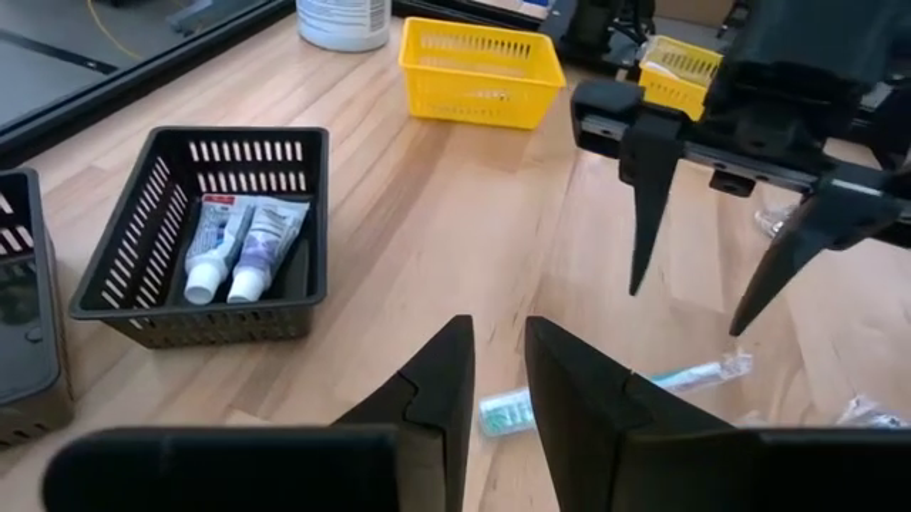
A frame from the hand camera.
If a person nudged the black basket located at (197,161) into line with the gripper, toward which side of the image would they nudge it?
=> Right.
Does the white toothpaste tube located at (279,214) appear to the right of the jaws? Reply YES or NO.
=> NO.
